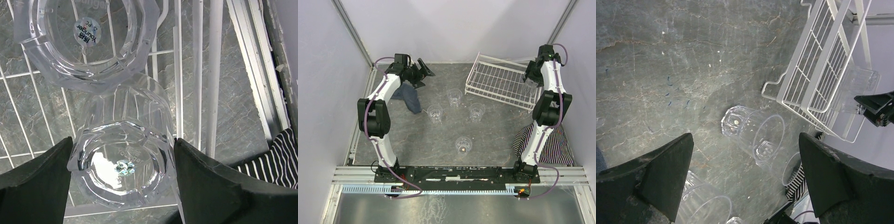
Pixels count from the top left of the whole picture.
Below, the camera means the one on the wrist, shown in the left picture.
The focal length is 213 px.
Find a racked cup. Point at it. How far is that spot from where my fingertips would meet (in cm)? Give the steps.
Where the fingertips would meet: at (123, 145), depth ≈ 14.9 cm
Racked cup: at (86, 33), depth ≈ 9.9 cm
Forward = object depth - fingertip depth = 9.9 - 14.9 = -5.0 cm
Right of the fingertips ≈ -1.7 cm
Down from the fingertips ≈ -5.8 cm
Straight-line distance = √(forward² + right² + down²) = √((-5.0)² + (-1.7)² + (-5.8)²) = 7.8 cm
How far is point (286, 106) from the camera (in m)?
0.31
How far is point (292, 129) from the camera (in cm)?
31.4
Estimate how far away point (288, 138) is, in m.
0.30
